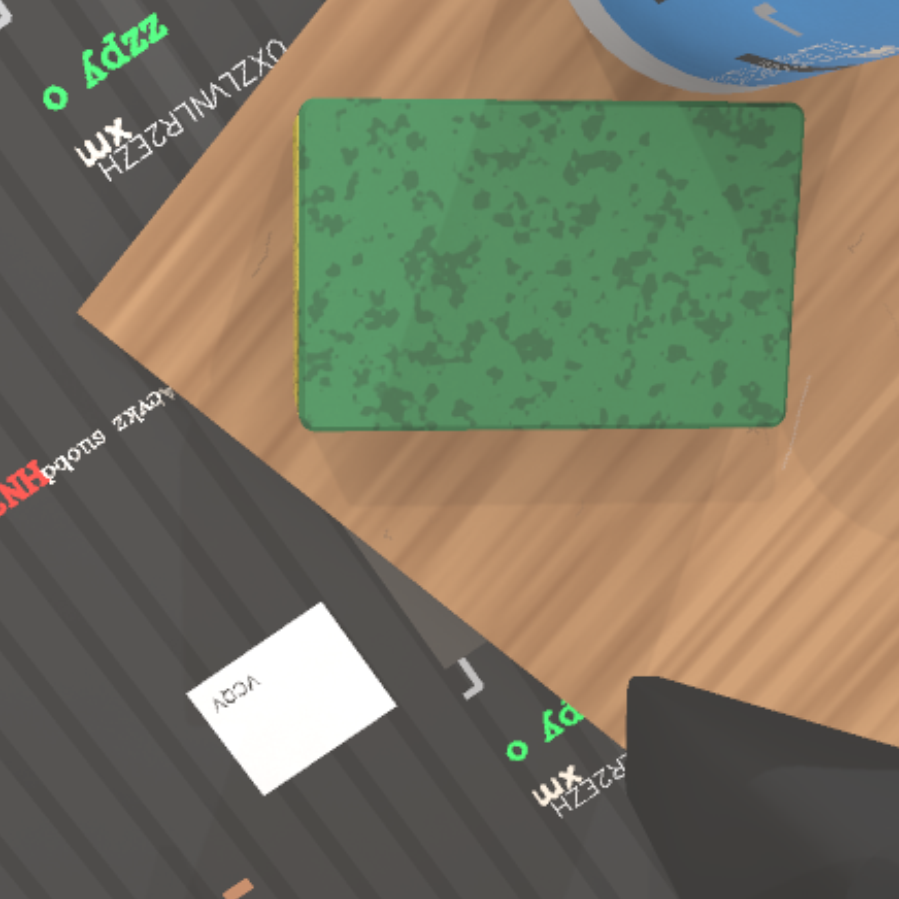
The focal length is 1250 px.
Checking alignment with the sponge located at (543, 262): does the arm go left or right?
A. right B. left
A. right

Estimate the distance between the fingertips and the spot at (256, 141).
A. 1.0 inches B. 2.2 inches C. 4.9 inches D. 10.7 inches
C. 4.9 inches

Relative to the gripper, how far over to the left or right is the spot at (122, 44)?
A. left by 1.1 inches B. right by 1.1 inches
A. left by 1.1 inches

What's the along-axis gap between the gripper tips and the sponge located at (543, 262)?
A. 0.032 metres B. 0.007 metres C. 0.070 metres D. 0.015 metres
C. 0.070 metres

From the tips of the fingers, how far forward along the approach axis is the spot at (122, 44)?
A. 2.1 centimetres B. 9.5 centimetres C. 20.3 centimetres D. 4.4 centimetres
B. 9.5 centimetres

